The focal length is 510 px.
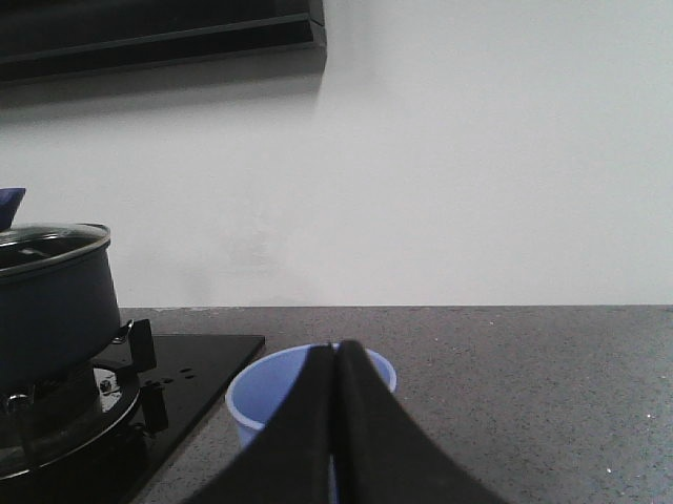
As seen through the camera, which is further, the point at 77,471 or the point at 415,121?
the point at 415,121

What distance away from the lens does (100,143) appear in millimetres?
656

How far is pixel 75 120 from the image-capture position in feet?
2.151

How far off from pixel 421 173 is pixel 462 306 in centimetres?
16.5

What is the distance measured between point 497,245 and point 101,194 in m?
0.502

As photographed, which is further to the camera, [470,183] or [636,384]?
[470,183]

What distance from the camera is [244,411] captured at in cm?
28.9

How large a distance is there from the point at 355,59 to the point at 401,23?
59mm

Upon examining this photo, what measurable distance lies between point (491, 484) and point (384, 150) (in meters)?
0.363

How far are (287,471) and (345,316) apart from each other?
0.551m

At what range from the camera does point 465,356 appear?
1.611 ft

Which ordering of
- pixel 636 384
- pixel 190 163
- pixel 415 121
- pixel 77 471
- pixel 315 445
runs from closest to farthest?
pixel 315 445 < pixel 77 471 < pixel 636 384 < pixel 415 121 < pixel 190 163

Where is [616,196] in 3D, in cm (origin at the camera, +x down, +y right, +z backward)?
(-4.6, 28.8, -54.1)

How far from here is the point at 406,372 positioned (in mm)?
474

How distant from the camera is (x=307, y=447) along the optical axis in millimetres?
68

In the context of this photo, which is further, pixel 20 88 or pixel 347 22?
pixel 20 88

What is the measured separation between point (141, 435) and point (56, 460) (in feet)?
0.191

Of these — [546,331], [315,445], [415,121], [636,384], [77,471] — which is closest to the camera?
[315,445]

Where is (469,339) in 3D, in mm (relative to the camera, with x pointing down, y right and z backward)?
(100, 131, -523)

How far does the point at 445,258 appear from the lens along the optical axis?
59.9 cm

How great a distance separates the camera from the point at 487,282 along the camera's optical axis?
59.6cm

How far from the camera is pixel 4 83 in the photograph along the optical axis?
1.993ft

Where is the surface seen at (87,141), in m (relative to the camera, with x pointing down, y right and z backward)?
(-0.127, -0.321, -0.659)
